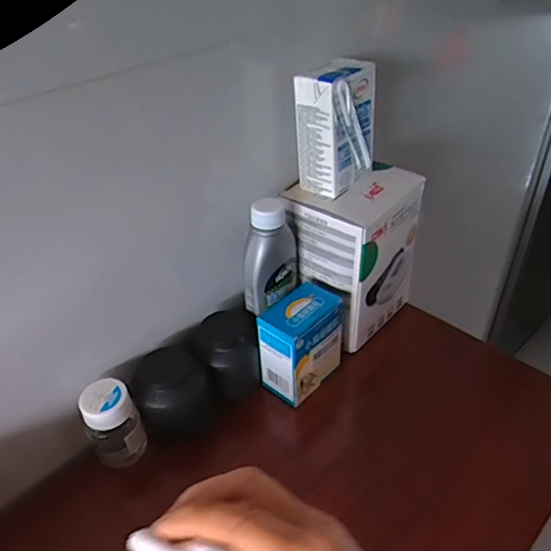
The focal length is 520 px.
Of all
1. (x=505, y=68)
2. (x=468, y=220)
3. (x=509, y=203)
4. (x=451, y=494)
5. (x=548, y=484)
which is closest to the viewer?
(x=548, y=484)

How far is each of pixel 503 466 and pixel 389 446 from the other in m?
0.12

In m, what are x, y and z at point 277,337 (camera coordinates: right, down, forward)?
(0.001, 0.055, 0.462)

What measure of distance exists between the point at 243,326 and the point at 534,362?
1.78 meters

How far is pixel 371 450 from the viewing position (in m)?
0.61

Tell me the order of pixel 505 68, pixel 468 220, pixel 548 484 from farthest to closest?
pixel 468 220, pixel 505 68, pixel 548 484

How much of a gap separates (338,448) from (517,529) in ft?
0.66

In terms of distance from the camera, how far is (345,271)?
490 mm

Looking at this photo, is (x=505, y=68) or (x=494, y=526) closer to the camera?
(x=494, y=526)

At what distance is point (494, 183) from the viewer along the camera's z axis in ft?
3.95

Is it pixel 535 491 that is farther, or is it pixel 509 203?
pixel 509 203

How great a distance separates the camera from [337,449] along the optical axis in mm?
626

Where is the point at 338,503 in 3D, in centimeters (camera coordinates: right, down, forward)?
(7.5, 27.3, 62.9)

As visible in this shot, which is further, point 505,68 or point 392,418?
point 505,68

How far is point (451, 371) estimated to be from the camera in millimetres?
537

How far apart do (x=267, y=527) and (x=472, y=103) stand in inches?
47.07

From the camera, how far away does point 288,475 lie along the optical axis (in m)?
0.65

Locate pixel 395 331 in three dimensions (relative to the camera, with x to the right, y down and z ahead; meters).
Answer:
(0.131, 0.061, 0.574)

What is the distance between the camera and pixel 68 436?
1.543ft

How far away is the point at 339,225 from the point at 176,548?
30.0 cm

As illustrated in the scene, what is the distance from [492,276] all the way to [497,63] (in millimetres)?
556

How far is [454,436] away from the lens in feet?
1.82

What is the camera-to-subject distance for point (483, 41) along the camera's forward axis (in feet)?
3.44
